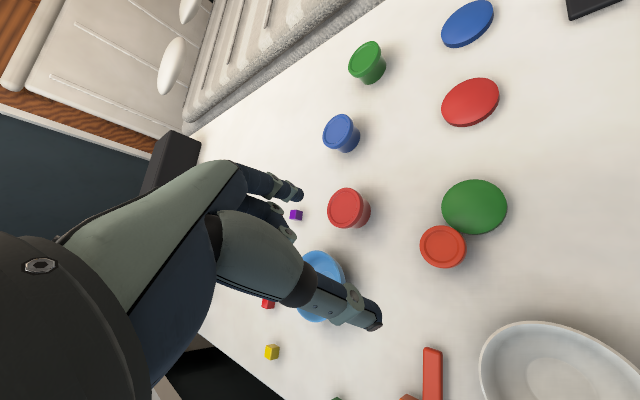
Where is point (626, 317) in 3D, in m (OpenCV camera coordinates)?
(0.226, 0.087, 0.176)

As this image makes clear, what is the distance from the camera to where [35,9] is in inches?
64.11

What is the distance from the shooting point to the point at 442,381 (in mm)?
235

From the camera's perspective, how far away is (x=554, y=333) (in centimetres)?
18.5

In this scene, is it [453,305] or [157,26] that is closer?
[453,305]

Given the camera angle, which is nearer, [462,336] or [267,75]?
[462,336]

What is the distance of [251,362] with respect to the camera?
1.421 feet

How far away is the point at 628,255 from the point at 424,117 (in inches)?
9.14

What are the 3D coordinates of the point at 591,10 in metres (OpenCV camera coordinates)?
(0.264, -0.184, 0.232)

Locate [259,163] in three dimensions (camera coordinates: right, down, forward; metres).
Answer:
(-0.153, -0.092, 0.603)

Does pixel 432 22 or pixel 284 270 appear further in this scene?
pixel 432 22

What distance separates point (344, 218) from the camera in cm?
33.0

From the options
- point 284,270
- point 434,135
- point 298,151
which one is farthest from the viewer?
point 298,151

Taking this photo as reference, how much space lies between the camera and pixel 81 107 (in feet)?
5.564

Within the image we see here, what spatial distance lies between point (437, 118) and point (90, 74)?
2456 mm

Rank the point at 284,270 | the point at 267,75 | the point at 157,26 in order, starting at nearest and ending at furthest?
the point at 284,270
the point at 267,75
the point at 157,26

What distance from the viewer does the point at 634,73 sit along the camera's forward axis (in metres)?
0.205

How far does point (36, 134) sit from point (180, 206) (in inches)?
100.48

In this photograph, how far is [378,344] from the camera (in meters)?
0.290

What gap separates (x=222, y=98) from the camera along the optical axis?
1449 mm

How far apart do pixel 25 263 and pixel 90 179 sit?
2.514 metres

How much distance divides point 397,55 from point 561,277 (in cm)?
36.3

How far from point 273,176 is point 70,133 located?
2413 mm
